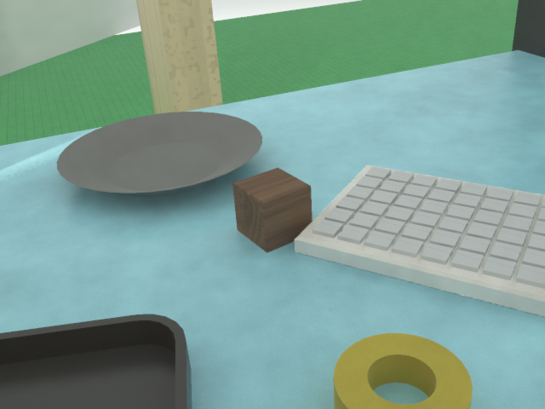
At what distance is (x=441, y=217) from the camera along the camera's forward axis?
415 mm

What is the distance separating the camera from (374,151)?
55.8cm

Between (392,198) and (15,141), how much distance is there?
8.321 ft

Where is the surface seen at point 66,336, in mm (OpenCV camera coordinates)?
(-113, 73, 325)

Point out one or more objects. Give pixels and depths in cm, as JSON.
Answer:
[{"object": "cube", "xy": [272, 208], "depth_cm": 40.1}]

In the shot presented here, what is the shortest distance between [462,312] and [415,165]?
0.204 meters

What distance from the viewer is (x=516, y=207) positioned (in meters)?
0.415

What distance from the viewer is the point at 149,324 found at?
0.327 meters

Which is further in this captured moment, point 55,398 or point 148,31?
point 148,31

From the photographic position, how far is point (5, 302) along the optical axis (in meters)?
0.384

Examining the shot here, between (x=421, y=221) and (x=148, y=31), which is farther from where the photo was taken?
(x=148, y=31)

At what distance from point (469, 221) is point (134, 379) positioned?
245 mm

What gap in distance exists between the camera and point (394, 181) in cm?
46.6

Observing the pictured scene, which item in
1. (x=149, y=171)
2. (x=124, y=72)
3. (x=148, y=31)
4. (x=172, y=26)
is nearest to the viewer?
(x=149, y=171)

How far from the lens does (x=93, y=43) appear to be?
4313mm

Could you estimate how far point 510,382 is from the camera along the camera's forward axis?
297 millimetres

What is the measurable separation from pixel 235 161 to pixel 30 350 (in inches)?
10.02

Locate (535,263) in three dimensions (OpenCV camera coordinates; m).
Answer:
(0.158, 0.036, 0.355)
